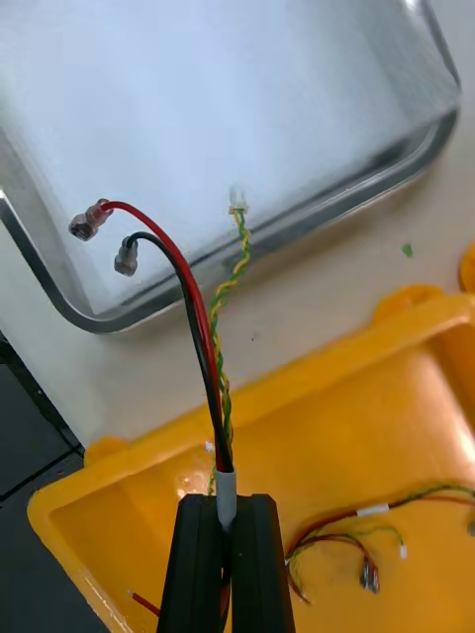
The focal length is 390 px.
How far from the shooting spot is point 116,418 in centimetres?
30.1

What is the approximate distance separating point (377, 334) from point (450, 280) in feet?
0.297

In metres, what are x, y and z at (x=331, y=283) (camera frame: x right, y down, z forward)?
(0.065, -0.021, 0.250)

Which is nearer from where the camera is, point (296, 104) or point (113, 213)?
point (296, 104)

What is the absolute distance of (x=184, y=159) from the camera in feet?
0.786

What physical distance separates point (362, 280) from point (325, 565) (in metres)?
0.221

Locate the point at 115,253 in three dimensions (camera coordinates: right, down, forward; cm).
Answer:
(-7.5, -4.1, 25.9)

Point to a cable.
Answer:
(215,336)

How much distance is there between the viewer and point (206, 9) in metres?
0.219

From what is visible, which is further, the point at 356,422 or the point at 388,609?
the point at 388,609

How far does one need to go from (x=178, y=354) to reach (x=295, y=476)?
0.123 metres

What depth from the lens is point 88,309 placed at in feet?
0.825

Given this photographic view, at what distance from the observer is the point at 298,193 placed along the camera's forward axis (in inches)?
9.36

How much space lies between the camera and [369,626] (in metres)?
0.306

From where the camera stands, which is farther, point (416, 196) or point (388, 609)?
point (388, 609)

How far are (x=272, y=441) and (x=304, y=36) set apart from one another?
25.5cm

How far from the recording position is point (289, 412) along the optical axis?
27.3 centimetres

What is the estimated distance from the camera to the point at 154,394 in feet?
0.952
